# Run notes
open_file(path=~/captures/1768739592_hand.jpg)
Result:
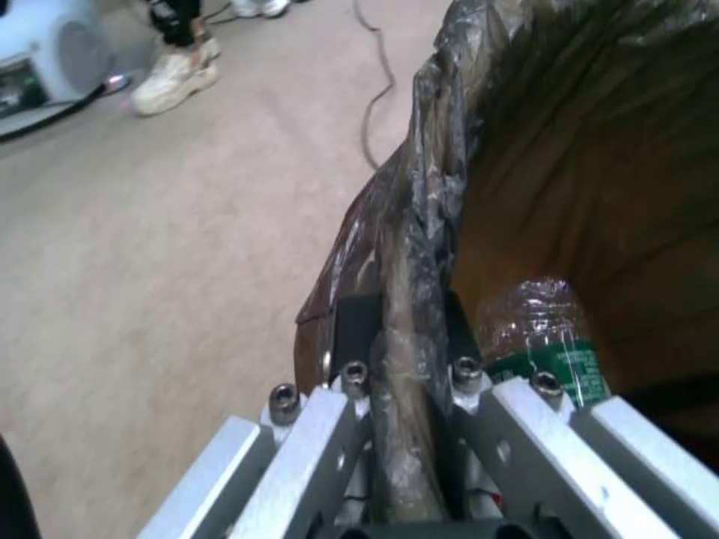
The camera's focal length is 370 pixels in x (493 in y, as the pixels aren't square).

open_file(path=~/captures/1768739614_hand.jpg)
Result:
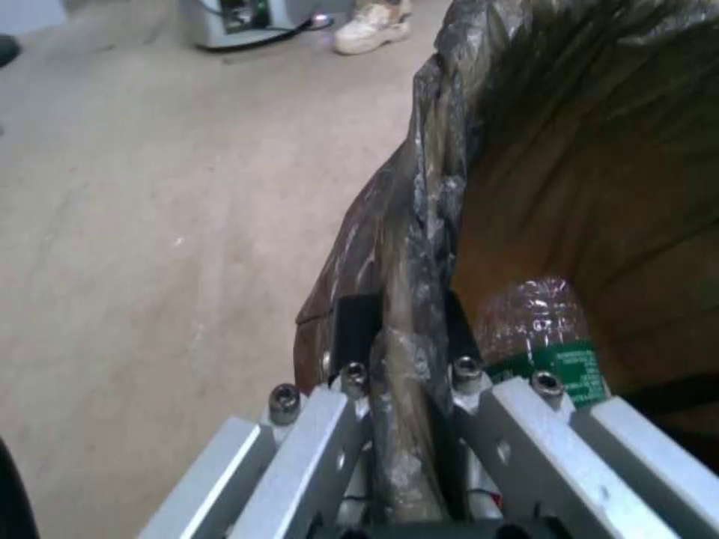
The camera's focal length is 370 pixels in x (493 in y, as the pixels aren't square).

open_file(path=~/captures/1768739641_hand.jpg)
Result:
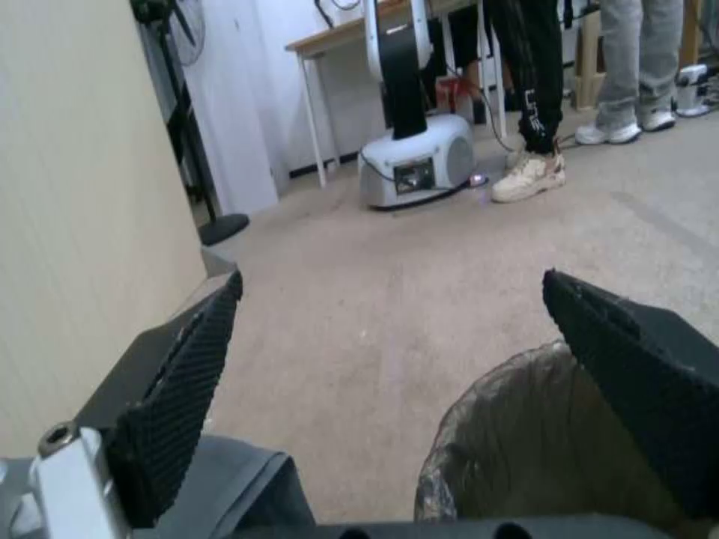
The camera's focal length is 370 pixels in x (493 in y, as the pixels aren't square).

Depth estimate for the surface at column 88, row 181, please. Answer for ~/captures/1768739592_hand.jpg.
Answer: 0.983m
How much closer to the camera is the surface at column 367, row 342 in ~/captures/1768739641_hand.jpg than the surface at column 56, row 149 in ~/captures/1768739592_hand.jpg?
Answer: 0.171m
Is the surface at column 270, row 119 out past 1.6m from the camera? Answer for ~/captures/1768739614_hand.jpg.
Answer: no
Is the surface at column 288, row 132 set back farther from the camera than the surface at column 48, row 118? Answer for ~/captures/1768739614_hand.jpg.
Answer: no
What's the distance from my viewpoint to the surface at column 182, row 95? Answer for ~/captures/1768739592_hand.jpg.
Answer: 1.202m
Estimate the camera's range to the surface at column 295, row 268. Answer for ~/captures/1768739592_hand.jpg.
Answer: 0.745m
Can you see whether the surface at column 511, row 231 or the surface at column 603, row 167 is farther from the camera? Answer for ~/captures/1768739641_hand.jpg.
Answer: the surface at column 603, row 167
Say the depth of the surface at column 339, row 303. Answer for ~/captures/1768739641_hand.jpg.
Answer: 1.116m
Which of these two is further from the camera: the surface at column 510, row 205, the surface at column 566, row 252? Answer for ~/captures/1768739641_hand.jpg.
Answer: the surface at column 510, row 205
